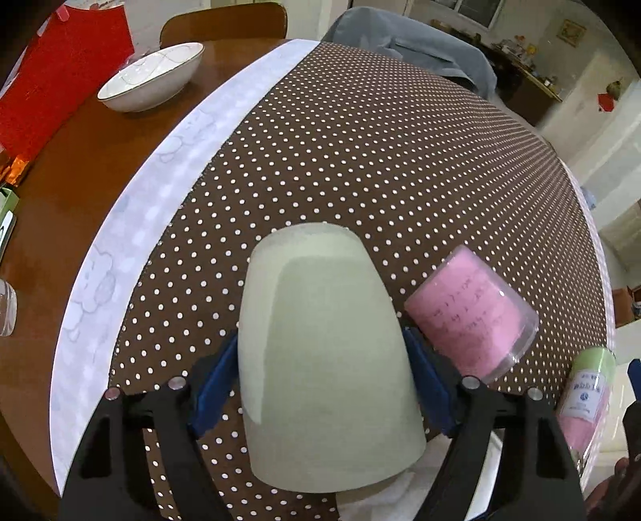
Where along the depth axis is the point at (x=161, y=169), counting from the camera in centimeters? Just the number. 17.2
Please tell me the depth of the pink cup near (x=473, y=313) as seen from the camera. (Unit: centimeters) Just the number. 10.5
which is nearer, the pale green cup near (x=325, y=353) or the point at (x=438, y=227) pale green cup near (x=325, y=353)
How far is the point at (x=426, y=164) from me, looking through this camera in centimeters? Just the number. 21.1
